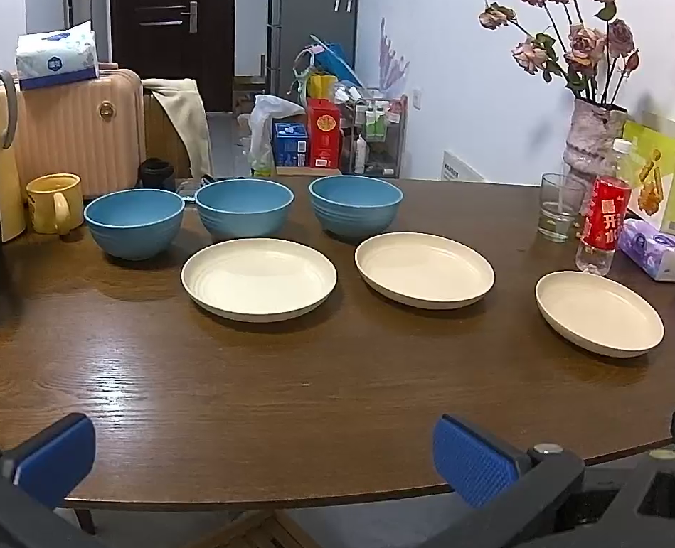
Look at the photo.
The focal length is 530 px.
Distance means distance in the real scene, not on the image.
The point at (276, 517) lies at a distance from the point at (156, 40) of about 185.3 inches.
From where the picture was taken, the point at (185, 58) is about 183.9 inches away.
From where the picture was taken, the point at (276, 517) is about 40.7 inches away.
